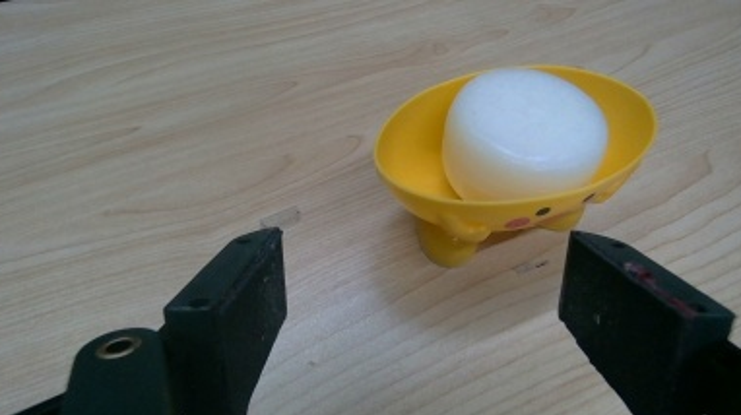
The yellow dish — depth, in centimetres?

18.6 cm

Set the gripper width for the white block: how wide is it, in centimetres?

6.4 cm

If you stretched a string from the yellow dish near (408, 165) straight to the white block near (524, 130), how long would it be, in centimetres?

5.1 cm

